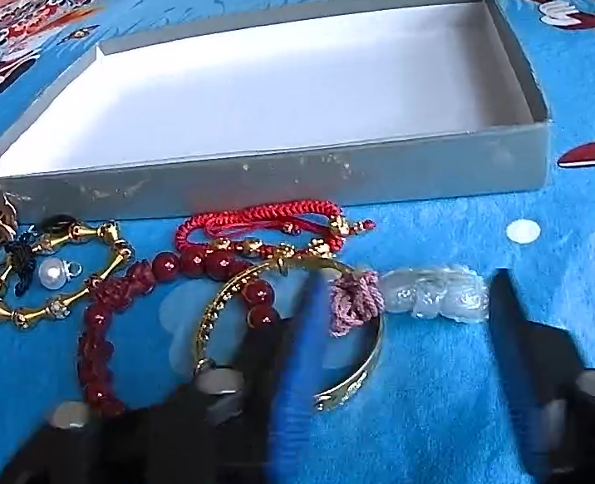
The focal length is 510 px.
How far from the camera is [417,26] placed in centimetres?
30.7

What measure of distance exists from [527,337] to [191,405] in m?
0.06

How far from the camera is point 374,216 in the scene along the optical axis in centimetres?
20.3

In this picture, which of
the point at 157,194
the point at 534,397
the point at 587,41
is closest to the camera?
the point at 534,397

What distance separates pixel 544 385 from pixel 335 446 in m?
0.08

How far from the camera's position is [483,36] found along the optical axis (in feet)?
0.93

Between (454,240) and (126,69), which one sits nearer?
(454,240)

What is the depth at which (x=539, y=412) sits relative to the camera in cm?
7.2

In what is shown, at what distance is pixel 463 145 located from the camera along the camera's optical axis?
178 millimetres

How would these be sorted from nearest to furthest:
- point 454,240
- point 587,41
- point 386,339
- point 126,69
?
point 386,339 → point 454,240 → point 587,41 → point 126,69

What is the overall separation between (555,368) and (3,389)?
0.20 metres

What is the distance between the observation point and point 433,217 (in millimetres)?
195

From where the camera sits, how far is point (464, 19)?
0.976 feet

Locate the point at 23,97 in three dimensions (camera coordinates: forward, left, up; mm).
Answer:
(415, 260, 118)

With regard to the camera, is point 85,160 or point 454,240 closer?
point 454,240

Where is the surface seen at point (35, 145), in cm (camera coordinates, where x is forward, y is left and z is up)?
(29.9, 17.3, 5.4)

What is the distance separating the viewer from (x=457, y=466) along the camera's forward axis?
12.6 centimetres

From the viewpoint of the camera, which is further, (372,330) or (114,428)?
(372,330)

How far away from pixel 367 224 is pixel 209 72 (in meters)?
0.19

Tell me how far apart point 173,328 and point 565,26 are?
305 mm

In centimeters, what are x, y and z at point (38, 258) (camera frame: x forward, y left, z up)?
(23.4, 13.0, -1.2)

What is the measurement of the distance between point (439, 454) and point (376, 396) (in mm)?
27

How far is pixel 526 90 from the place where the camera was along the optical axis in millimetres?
202
